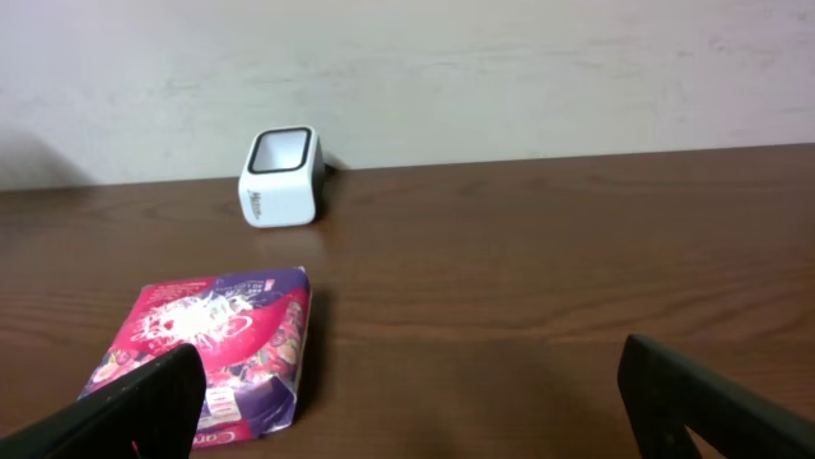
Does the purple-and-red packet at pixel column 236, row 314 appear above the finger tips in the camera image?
Yes.
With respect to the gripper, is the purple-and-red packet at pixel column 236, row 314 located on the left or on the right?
The side of the gripper that the purple-and-red packet at pixel column 236, row 314 is on is the left.
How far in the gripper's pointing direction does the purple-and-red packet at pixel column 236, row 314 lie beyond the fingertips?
For the fingertips to be even with the purple-and-red packet at pixel column 236, row 314, the arm must advance 154 mm.
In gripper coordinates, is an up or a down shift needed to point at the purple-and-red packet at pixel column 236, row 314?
In the gripper frame, the vertical direction toward the purple-and-red packet at pixel column 236, row 314 is down.
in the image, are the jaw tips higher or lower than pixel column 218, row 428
The jaw tips are higher in the image.
